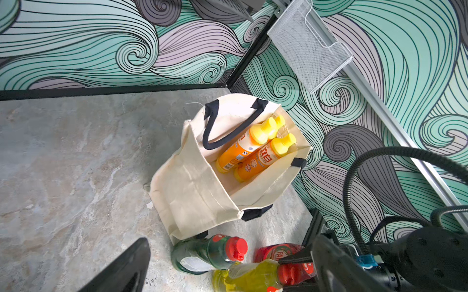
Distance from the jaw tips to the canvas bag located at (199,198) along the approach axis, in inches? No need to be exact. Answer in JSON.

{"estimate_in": 5}

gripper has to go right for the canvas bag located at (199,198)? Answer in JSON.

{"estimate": false}

